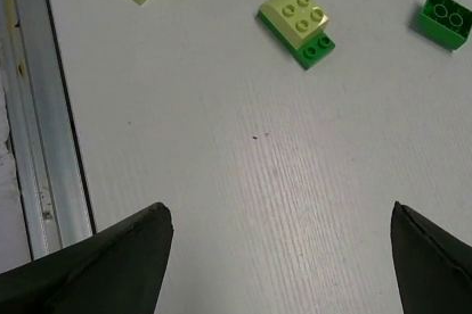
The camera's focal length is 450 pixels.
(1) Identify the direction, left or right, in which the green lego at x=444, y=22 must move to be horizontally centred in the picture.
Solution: left
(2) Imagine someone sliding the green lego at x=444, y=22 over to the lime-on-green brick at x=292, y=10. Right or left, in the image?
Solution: left
